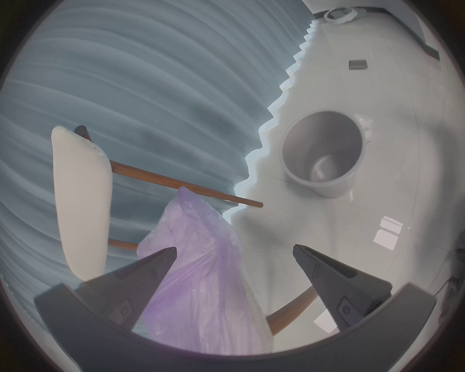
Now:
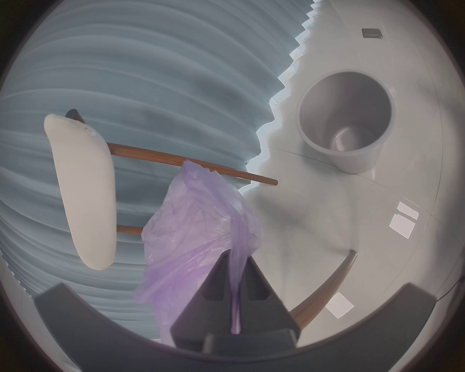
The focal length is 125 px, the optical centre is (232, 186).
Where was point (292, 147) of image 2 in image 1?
[277, 173]
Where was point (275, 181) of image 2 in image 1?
[261, 203]
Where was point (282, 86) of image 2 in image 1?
[271, 116]
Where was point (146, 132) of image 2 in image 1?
[143, 151]
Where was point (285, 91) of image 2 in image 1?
[273, 121]
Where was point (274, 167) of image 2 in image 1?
[260, 191]
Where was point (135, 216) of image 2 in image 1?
[125, 231]
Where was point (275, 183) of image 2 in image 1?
[261, 205]
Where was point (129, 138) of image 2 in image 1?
[127, 155]
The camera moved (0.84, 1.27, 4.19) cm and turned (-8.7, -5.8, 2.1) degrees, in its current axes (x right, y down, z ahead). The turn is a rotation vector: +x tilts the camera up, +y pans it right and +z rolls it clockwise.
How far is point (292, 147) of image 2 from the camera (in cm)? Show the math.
Match in image 1: (277, 173)
Lens distortion: too large to triangulate
Depth ≈ 53.0 cm
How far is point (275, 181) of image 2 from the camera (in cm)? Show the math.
Match in image 1: (261, 203)
Lens distortion: small
With the camera's turn undone = (261, 203) rotated by (8.7, 5.8, -2.1) degrees = (275, 183)
Disparity in y = 183 - 181 = 2 px, too small to triangulate
Depth ≈ 56.1 cm
